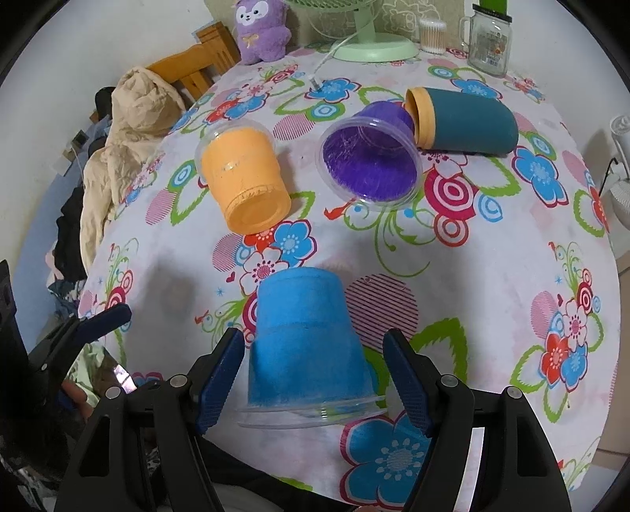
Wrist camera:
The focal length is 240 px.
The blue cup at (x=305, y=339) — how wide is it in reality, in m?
0.050 meters
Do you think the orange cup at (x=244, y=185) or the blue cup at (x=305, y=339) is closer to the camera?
The blue cup
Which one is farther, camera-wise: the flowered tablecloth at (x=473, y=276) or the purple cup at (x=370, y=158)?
The purple cup
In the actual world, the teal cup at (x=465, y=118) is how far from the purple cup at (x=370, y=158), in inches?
3.8 inches
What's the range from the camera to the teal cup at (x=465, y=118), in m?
0.146 meters
